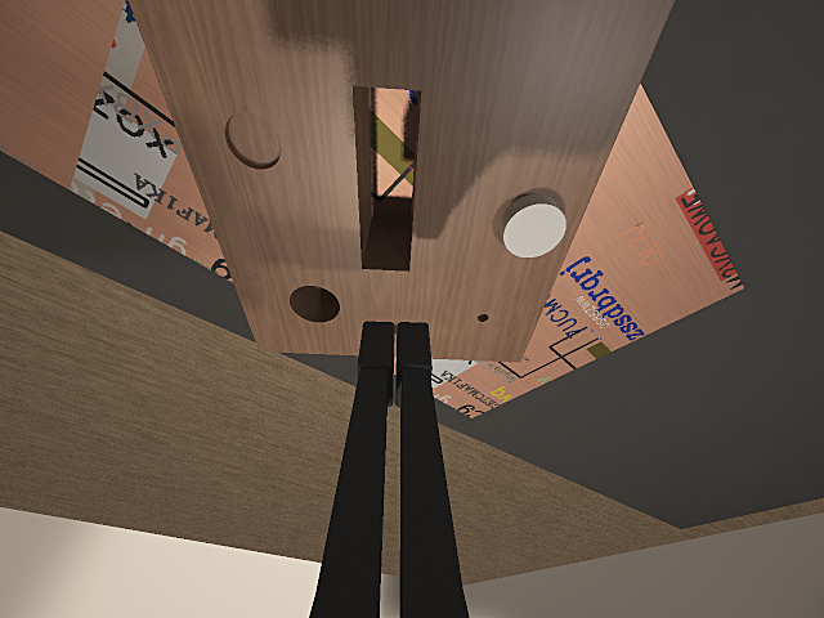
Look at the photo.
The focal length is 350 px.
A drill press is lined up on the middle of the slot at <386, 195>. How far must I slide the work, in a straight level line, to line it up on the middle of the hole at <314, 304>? 7 cm.
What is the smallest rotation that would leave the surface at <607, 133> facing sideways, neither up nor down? 90°.
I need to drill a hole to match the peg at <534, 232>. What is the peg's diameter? 2 cm.
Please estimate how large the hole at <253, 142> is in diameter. 2 cm.
